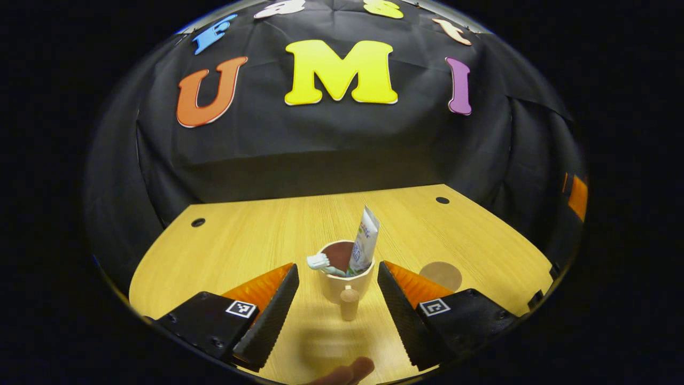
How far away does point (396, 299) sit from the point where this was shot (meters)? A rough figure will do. approximately 0.09 m
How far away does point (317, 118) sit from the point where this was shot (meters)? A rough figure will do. approximately 0.42 m
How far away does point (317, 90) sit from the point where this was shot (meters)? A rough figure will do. approximately 0.39 m
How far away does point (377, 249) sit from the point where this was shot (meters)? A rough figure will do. approximately 0.32 m
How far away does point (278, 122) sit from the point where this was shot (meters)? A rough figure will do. approximately 0.41 m
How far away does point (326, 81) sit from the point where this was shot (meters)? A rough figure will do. approximately 0.37 m
